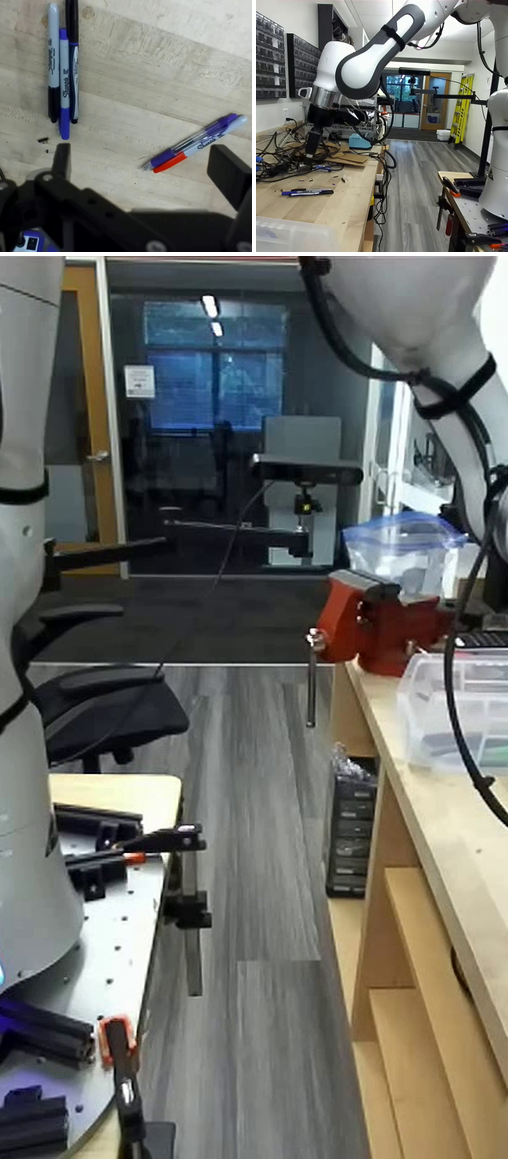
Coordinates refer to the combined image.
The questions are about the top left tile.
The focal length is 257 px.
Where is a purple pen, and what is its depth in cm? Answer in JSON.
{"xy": [180, 145], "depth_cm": 34.2}
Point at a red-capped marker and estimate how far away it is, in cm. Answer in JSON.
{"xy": [197, 145], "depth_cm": 33.2}
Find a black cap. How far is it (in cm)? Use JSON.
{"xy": [53, 103], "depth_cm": 29.9}
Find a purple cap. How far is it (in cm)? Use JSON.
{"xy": [65, 123], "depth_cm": 31.5}
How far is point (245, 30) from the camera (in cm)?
26.0
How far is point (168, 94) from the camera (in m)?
0.303
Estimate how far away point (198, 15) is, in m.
0.253
